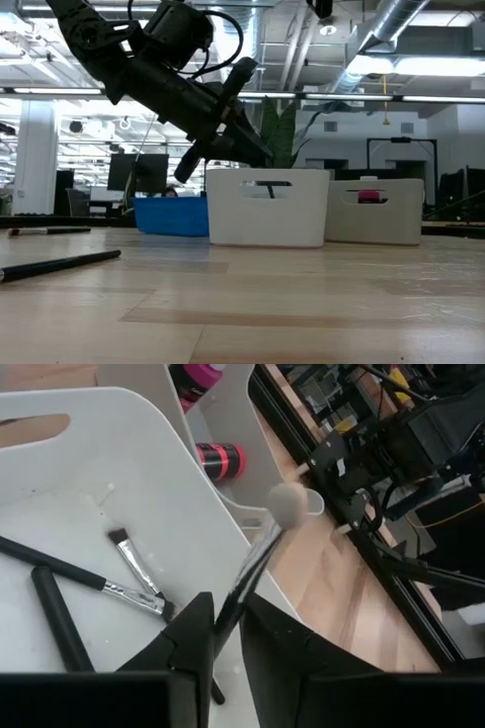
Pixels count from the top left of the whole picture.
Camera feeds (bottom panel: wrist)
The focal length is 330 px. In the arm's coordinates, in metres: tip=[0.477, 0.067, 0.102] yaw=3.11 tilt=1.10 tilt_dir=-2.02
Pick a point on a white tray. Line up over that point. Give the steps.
White tray: at (7, 475)
Going straight down, the gripper lands at: (99, 669)
Offset right in the picture ≈ -0.075 m
Offset up in the picture ≈ 0.075 m
Picture right, in the arm's axes = (cos(yaw), sin(yaw)) = (cos(3.11), sin(3.11)) = (-1.000, 0.032)
Picture up, in the arm's axes = (-sin(yaw), cos(yaw)) = (-0.032, -1.000)
Move = offset right × picture right + offset up × picture up = -0.075 × (-1.000, 0.032) + 0.075 × (-0.032, -1.000) = (0.073, -0.077) m
Target = tip + move = (0.477, 0.067) + (0.073, -0.077) = (0.550, -0.010) m
Length of the move = √(0.073² + (-0.077)²) = 0.106 m
Lined up before moving (within 0.02 m)? 0.106 ≥ 0.02, so no
